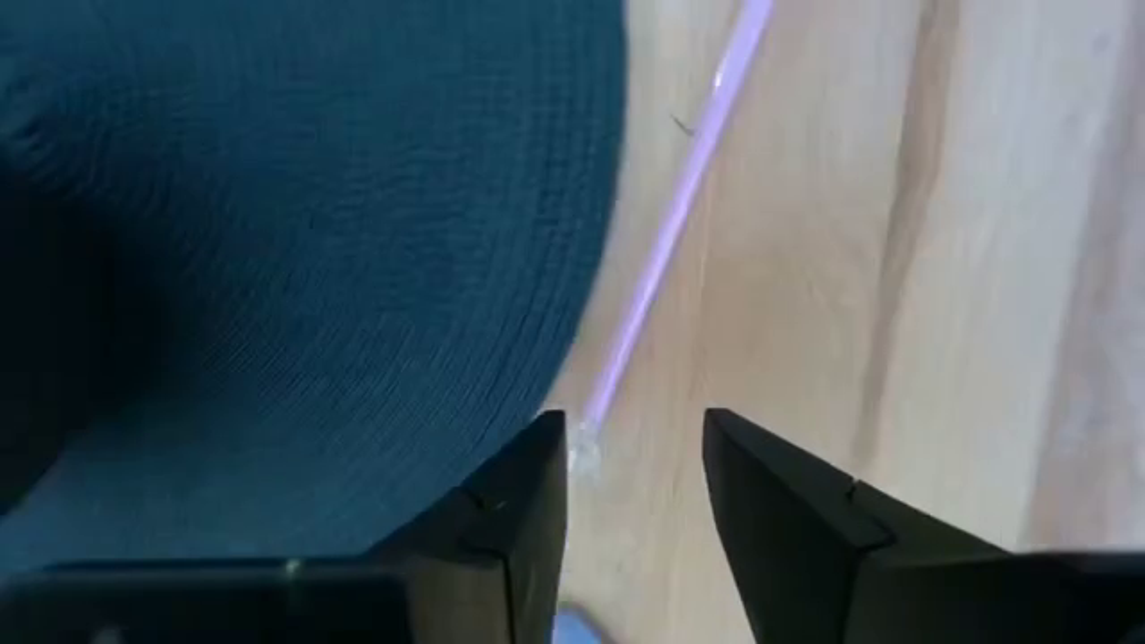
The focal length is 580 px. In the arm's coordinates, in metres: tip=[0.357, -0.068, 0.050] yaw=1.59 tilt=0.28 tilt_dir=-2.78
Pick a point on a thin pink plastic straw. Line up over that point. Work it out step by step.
Thin pink plastic straw: at (646, 292)
Spot straight below the gripper: (633, 378)
Gap right in the image ~ 0.003 m
Gap up in the image ~ 0.025 m
Image right, in the arm's axes = (cos(yaw), sin(yaw)) = (cos(1.59), sin(1.59)) = (-0.019, 1.000)
Image up, in the arm's axes = (-sin(yaw), cos(yaw)) = (-1.000, -0.019)
Move = gap right * image right + gap up * image up = 0.003 * (-0.019, 1.000) + 0.025 * (-1.000, -0.019) = (-0.025, 0.003) m
New position = tip + move = (0.357, -0.068) + (-0.025, 0.003) = (0.332, -0.065) m
Length of the move = sqrt((-0.025)**2 + 0.003**2) = 0.025 m
Lined up before the move (within 0.02 m)? 0.025 >= 0.02, so no
